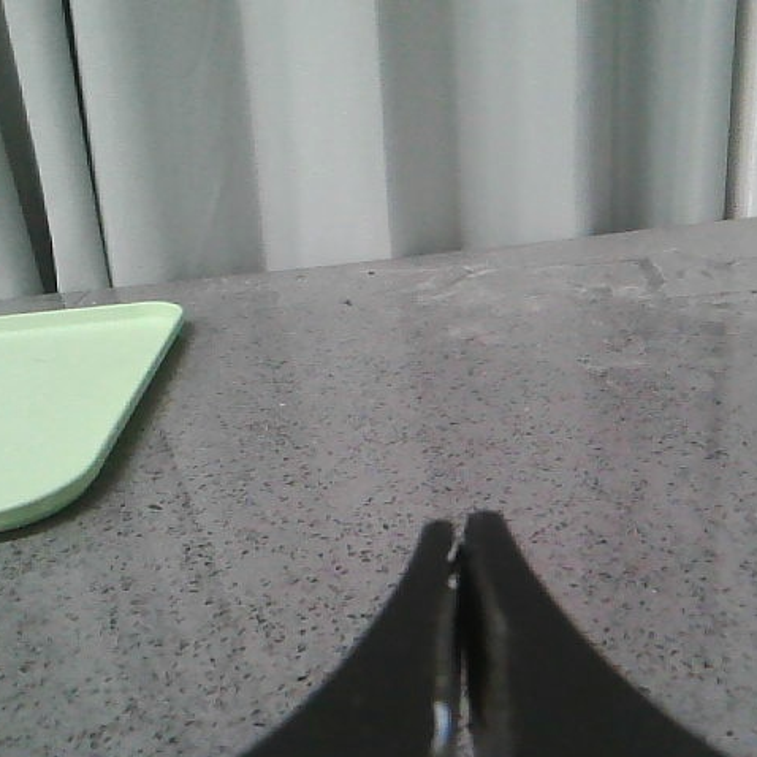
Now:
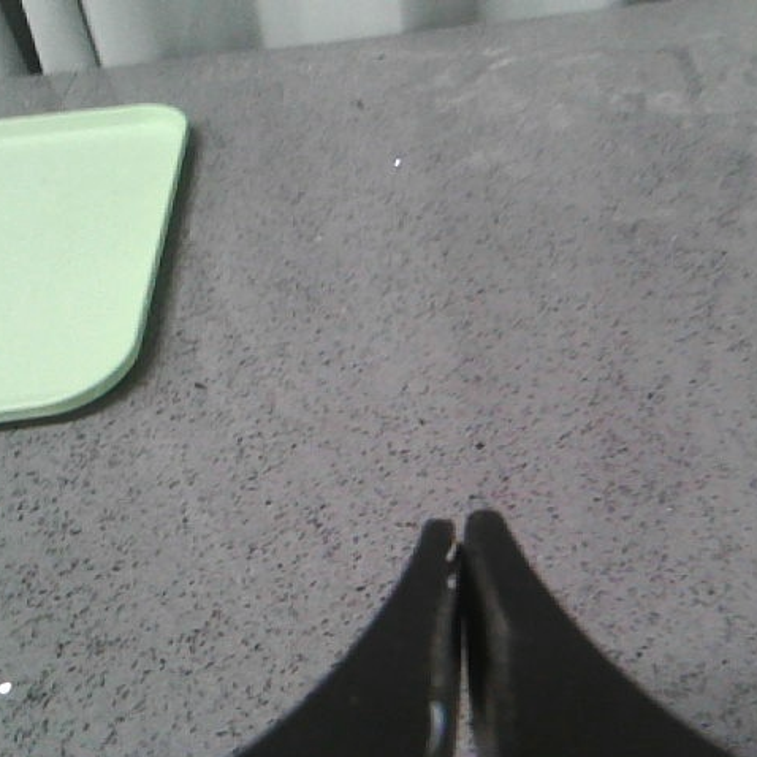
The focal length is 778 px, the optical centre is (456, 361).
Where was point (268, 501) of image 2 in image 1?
[209, 601]
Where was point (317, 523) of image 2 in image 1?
[260, 619]
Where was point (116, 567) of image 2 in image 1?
[24, 668]
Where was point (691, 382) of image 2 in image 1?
[669, 485]
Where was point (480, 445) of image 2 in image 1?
hidden
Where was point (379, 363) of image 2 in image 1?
[345, 481]
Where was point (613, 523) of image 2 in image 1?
[592, 606]
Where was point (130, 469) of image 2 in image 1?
[64, 578]
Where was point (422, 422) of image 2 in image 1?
[385, 526]
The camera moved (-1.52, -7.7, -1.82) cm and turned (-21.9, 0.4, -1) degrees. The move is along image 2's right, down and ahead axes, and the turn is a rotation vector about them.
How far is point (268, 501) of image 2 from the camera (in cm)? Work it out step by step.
Match in image 1: (209, 601)
Lens distortion: small
Without the rotation = (209, 601) rotated by (21.9, -0.4, 1) degrees = (212, 292)
Disparity in y = 292 - 501 = -209 px
Pixels from centre = 292 - 361 = -69 px
Depth = (focal length * move down - pixels from centre * move ahead) / disparity = (778 * (-7.7) - (-69) * (-1.82)) / (-209) = (-5990.6 - 125.58) / (-209) = -6116.18 / (-209) = 29.3 cm
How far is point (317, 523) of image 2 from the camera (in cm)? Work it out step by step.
Match in image 1: (260, 619)
Lens distortion: small
Without the rotation = (260, 619) rotated by (21.9, -0.4, 1) degrees = (262, 310)
Disparity in y = 310 - 523 = -213 px
Pixels from centre = 310 - 361 = -51 px
Depth = (focal length * move down - pixels from centre * move ahead) / disparity = (778 * (-7.7) - (-51) * (-1.82)) / (-213) = (-5990.6 - 92.82) / (-213) = -6083.42 / (-213) = 28.6 cm
